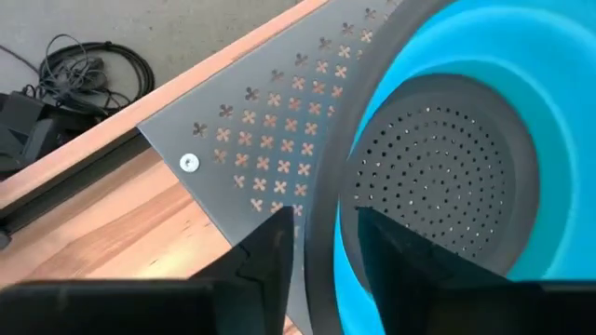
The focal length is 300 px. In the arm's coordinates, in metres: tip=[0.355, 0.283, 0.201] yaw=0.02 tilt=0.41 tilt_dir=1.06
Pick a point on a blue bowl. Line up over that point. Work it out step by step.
Blue bowl: at (516, 43)
Where the gripper would land: (299, 205)
Gap right in the image ~ 0.104 m
Gap up in the image ~ 0.083 m
Image right, in the arm's axes = (cos(yaw), sin(yaw)) = (cos(0.02), sin(0.02)) = (1.000, 0.020)
Image up, in the arm's axes = (-sin(yaw), cos(yaw)) = (-0.020, 1.000)
Move = gap right * image right + gap up * image up = 0.104 * (1.000, 0.020) + 0.083 * (-0.020, 1.000) = (0.102, 0.085) m
Goal = tip + move = (0.355, 0.283) + (0.102, 0.085) = (0.457, 0.368) m
Length of the move = sqrt(0.102**2 + 0.085**2) = 0.133 m
Lined up to begin with (within 0.02 m)? 0.133 >= 0.02, so no
